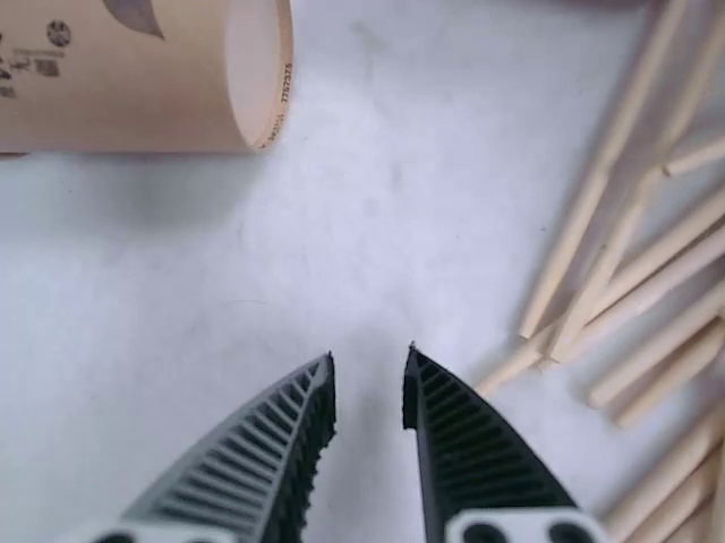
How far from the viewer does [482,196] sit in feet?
0.498

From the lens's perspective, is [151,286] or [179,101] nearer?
[179,101]

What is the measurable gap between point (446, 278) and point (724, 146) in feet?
0.263

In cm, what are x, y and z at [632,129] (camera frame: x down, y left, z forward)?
(-4.0, -7.6, 14.4)

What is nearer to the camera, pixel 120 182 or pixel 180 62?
pixel 180 62

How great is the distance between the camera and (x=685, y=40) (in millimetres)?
144

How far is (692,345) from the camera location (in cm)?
13.4

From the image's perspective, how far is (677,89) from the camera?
0.143 m

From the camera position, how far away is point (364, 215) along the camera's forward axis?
0.525ft

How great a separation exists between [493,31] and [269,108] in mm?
73

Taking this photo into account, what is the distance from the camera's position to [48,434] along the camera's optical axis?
0.174 metres

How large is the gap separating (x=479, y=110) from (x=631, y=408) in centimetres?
9.3

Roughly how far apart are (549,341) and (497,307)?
0.017 m

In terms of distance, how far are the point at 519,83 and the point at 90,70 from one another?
0.116 m

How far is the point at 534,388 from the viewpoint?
0.142 metres

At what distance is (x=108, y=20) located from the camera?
110mm

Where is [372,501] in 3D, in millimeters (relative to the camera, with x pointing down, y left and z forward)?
(65, -3, 146)

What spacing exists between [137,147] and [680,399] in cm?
15.9

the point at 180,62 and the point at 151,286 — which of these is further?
the point at 151,286

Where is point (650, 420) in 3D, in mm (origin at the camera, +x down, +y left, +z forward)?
(39, -75, 135)

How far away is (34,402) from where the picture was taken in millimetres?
177
